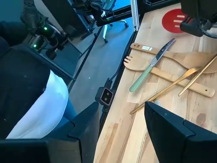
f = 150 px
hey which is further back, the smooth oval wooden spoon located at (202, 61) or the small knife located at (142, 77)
the small knife

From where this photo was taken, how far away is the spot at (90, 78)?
207.5 cm

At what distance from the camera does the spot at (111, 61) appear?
201.3 cm

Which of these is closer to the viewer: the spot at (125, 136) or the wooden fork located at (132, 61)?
the spot at (125, 136)

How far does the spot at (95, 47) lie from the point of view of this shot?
248.1 cm

